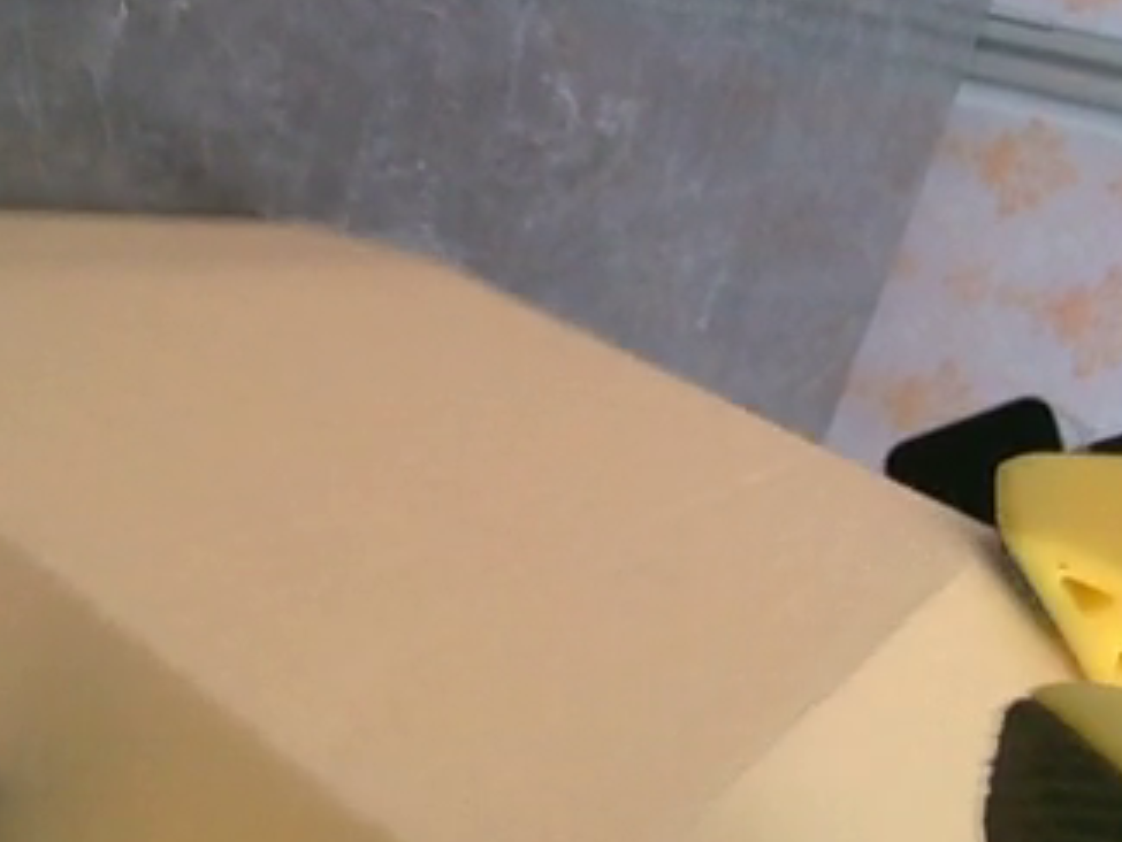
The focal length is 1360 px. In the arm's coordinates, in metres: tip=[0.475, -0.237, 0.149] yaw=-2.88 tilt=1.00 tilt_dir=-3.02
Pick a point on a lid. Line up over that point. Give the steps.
Lid: at (277, 584)
Where the gripper would land: (432, 716)
Gap right in the picture ≈ 0.006 m (as if seen from straight overhead; perspective puts the point's pixel left of the landing spot)
Gap up in the picture ≈ -0.003 m
Picture right, in the arm's axes = (cos(yaw), sin(yaw)) = (cos(-2.88), sin(-2.88)) = (-0.966, -0.259)
Picture up, in the arm's axes = (-sin(yaw), cos(yaw)) = (0.259, -0.966)
Move = gap right * picture right + gap up * picture up = 0.006 * (-0.966, -0.259) + (-0.003) * (0.259, -0.966) = (-0.007, 0.001) m
Goal = tip + move = (0.475, -0.237) + (-0.007, 0.001) = (0.468, -0.236) m
Distance to move = sqrt((-0.007)^2 + 0.001^2) = 0.007 m
Lined up already (within 0.02 m)? 0.007 < 0.02, so yes
